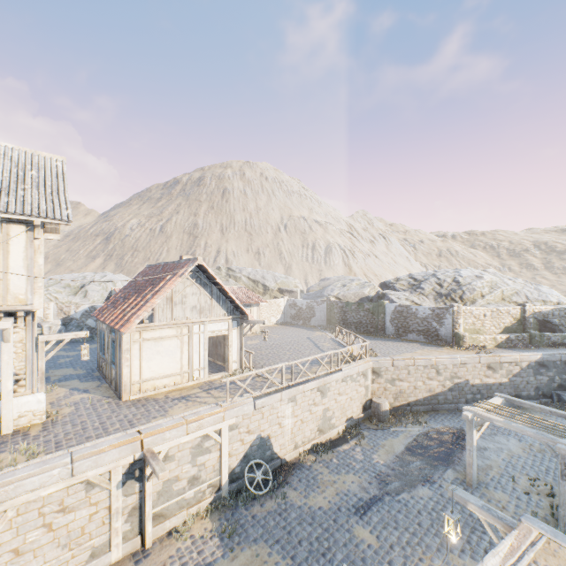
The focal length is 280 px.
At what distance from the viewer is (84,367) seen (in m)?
16.4

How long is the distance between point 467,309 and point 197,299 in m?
20.4

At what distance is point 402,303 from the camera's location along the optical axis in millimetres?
27391

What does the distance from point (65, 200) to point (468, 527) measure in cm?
1810

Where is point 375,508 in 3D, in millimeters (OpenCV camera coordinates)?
(3345, 8178, 10242)

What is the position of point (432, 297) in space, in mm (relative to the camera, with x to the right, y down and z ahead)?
(15692, 1528, 29625)

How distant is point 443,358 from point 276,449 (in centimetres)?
1234

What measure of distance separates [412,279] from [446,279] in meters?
3.80

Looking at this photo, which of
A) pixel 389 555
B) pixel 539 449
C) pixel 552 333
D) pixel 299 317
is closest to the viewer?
pixel 389 555

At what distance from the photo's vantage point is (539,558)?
505 cm

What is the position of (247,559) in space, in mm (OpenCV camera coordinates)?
(-1060, 8179, 8375)

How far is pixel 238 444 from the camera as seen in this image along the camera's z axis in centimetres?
1124

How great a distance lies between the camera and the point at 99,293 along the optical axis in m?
28.8

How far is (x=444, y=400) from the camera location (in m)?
18.3

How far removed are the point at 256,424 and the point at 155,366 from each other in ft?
16.9

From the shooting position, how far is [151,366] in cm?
1246

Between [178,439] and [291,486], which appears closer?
[178,439]

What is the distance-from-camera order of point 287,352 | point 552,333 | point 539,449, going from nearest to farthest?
point 539,449
point 287,352
point 552,333

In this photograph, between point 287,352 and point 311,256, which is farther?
point 311,256

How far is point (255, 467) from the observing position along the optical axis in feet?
37.8

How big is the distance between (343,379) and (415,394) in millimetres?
5757

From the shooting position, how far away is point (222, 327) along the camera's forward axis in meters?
14.8
